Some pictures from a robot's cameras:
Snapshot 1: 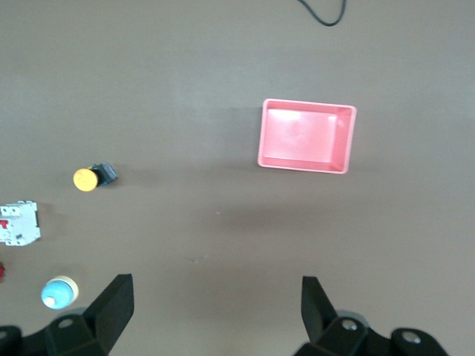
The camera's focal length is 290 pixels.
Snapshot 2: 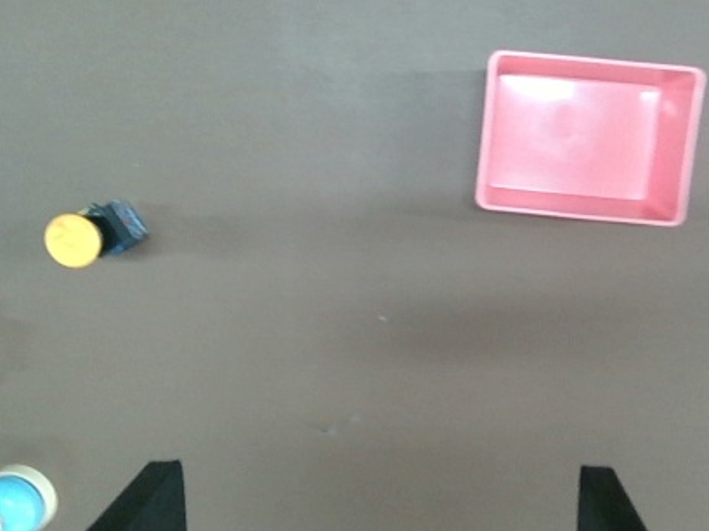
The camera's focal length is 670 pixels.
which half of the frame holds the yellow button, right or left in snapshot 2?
left
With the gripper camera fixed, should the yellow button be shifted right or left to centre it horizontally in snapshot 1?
right
